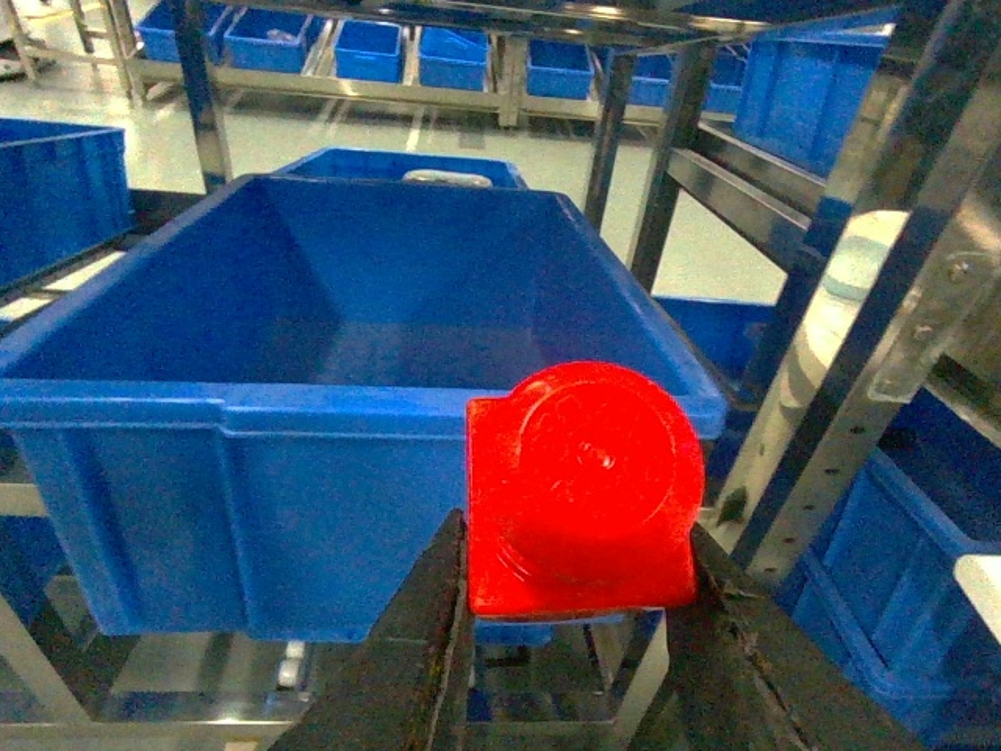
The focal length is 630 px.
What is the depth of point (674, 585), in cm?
7.6
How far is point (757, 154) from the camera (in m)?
0.85
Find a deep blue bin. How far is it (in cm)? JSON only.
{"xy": [255, 446], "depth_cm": 28.1}
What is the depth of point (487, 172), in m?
1.06
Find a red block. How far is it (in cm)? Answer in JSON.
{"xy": [585, 460], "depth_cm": 7.7}
